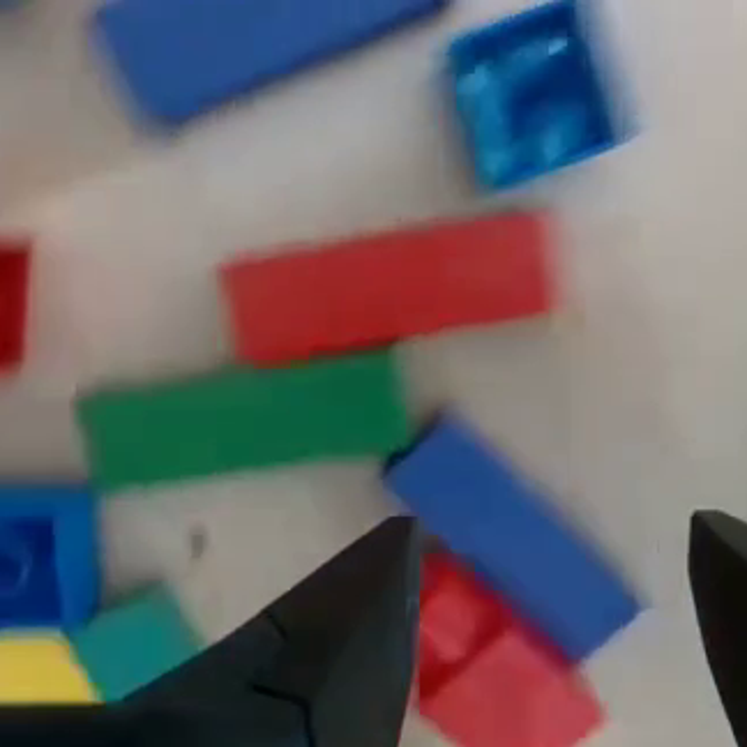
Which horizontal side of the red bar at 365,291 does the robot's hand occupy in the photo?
right
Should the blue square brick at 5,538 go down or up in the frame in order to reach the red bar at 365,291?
up
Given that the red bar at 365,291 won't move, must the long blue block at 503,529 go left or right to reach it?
left
